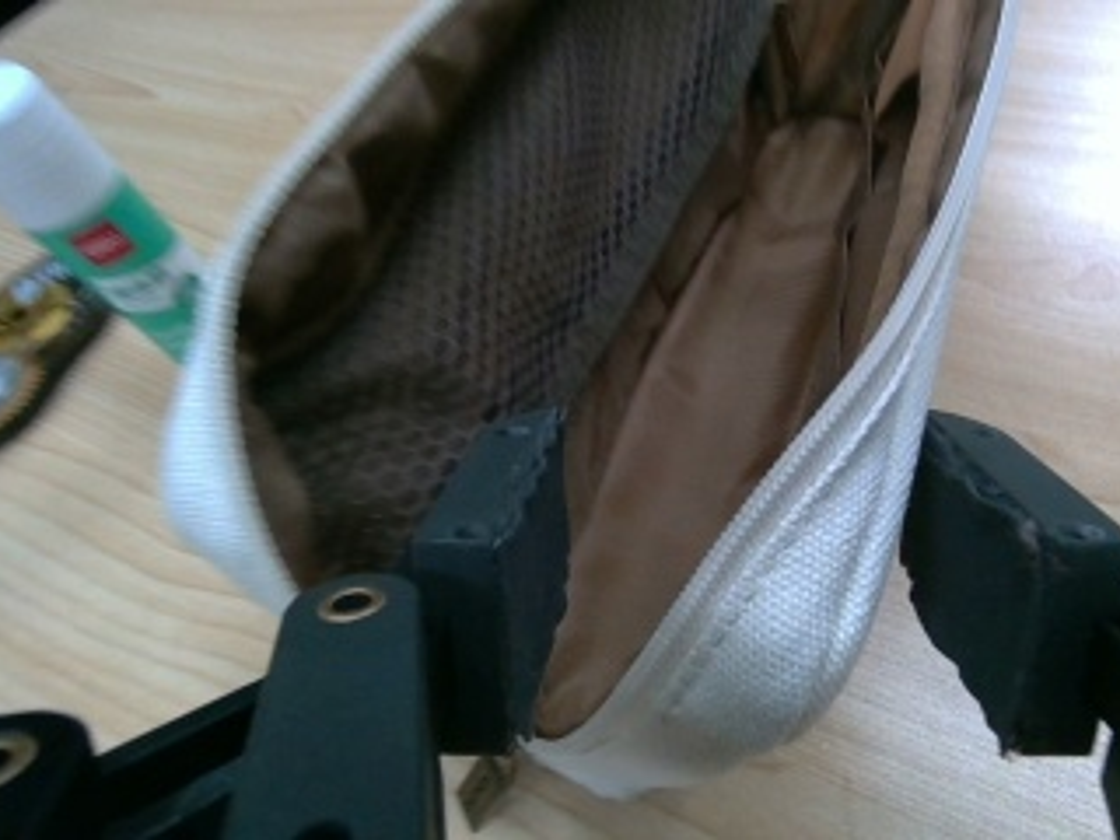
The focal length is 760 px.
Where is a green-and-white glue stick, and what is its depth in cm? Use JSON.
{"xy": [12, 141], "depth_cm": 16.0}
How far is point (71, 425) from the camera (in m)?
0.24
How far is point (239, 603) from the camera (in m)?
0.20
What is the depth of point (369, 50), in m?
0.33
